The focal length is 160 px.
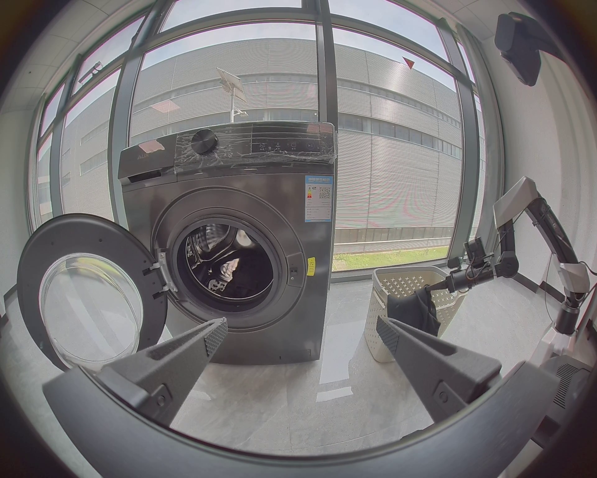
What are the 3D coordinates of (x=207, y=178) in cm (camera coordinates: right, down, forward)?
(-20.3, -13.6, 32.1)

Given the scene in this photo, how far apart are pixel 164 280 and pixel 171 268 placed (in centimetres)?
5.3

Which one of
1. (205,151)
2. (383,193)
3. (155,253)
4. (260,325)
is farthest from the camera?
(383,193)

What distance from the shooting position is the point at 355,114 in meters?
0.822

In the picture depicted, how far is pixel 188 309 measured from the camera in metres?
0.438

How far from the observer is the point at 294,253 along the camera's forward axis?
1.351 feet

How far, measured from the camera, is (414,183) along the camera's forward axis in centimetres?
101.7

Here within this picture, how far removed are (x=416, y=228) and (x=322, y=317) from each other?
1.191 metres

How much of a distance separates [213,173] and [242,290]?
1.295 feet

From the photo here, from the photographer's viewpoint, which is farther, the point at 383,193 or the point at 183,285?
the point at 383,193

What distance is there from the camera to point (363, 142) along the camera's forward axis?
0.895 m

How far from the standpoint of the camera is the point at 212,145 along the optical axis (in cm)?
28.9

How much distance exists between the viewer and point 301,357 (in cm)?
55.4

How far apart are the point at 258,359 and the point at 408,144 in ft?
5.051

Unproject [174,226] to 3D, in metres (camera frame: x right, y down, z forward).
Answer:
(-0.322, -0.031, 0.355)

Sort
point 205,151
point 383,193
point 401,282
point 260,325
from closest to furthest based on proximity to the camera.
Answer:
point 205,151
point 260,325
point 401,282
point 383,193

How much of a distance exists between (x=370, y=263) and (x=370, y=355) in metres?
0.749

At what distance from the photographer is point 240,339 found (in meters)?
0.487

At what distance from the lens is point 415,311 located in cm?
39.8

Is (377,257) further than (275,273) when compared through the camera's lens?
Yes

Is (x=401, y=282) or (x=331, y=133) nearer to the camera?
(x=331, y=133)

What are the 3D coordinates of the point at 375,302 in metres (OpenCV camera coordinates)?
(0.307, 0.257, 0.582)

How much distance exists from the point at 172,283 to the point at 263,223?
1.128 ft
